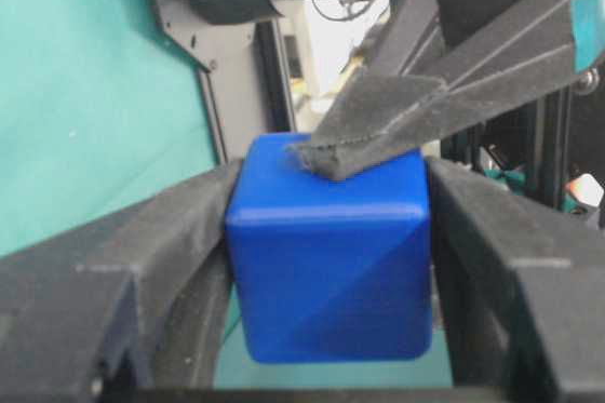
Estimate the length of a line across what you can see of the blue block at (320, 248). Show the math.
True span: about 3.7 cm
Opposite edges: (228, 251), (430, 246)
Span in the image = sqrt((430 - 228)^2 + (251 - 246)^2) = 202 px
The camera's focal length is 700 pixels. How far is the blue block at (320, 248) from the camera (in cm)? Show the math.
Depth = focal length * true span / span in the image = 700 * 3.7 / 202 = 12.8 cm
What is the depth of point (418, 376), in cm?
61.5
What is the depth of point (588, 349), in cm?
7.4
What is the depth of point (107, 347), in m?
0.08
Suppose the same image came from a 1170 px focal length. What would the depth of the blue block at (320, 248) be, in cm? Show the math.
Depth = focal length * true span / span in the image = 1170 * 3.7 / 202 = 21.4 cm
